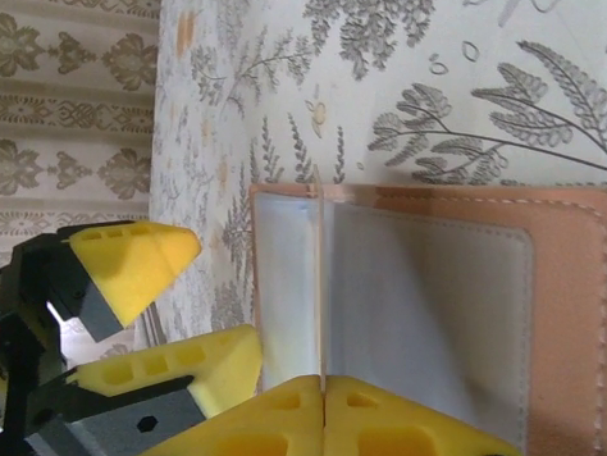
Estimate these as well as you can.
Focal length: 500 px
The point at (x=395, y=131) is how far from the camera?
12.6 cm.

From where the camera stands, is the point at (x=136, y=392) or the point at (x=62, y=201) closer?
The point at (x=136, y=392).

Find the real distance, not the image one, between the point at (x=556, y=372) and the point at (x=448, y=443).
2.0 cm.

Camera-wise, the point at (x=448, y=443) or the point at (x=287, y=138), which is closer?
The point at (x=448, y=443).

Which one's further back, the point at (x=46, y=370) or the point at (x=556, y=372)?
The point at (x=46, y=370).

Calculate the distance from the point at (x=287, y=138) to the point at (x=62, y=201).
53.5 cm.

